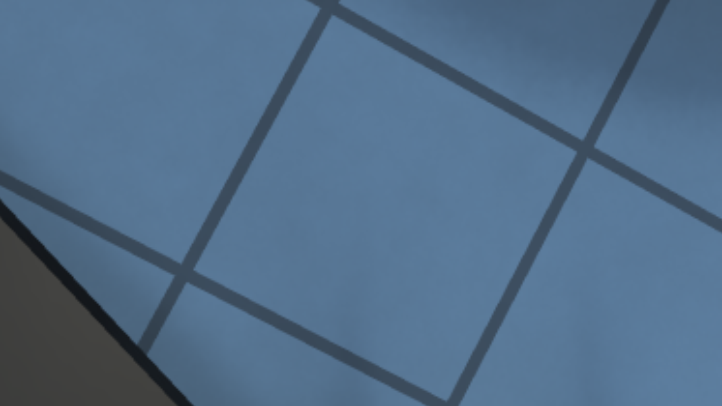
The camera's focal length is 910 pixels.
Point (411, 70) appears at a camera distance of 104 millimeters.
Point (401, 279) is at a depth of 105 millimeters.
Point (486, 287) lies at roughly 106 millimeters from the camera.
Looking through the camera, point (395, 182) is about 104 millimeters away.
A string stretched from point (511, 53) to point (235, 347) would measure 46 millimeters.
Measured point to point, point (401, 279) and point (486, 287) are 10 millimeters apart.
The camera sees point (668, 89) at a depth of 108 millimeters.
